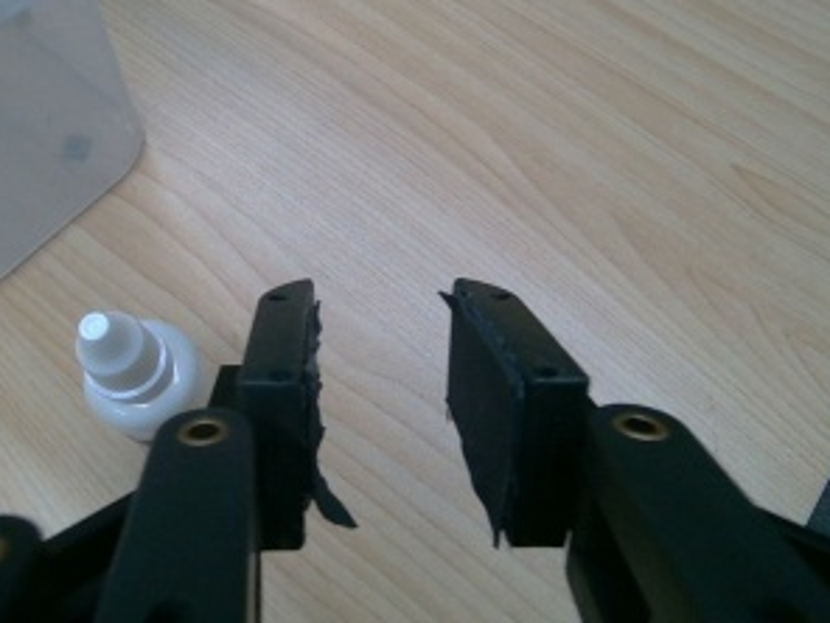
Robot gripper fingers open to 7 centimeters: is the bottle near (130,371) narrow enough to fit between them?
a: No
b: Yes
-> b
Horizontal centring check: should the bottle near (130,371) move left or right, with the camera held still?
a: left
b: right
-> b
